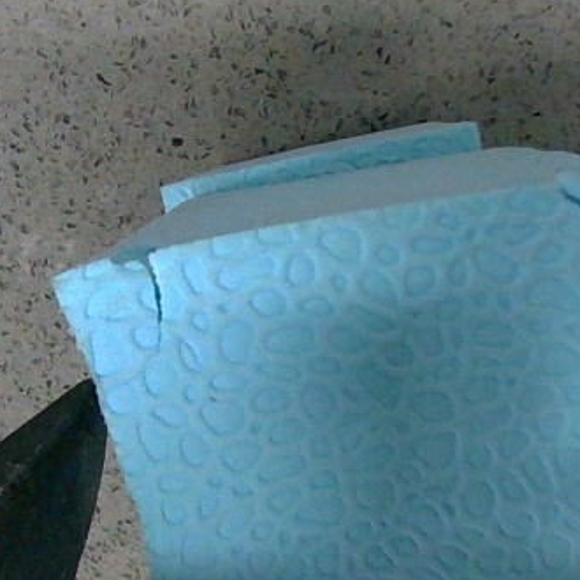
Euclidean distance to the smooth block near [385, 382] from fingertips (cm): 3.3
